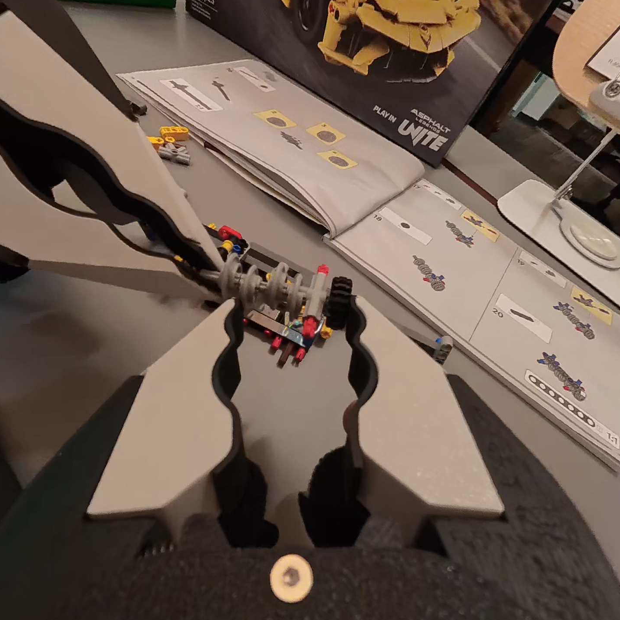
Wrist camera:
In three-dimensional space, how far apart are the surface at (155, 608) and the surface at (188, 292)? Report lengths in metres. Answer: 0.110 metres
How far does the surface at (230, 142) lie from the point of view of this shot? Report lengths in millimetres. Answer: 311 millimetres
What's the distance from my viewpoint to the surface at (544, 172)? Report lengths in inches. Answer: 100.5 inches
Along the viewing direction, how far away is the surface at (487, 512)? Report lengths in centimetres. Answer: 6.0 centimetres
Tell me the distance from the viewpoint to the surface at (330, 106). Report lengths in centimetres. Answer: 43.9 centimetres
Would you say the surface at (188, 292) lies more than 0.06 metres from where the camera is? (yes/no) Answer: yes
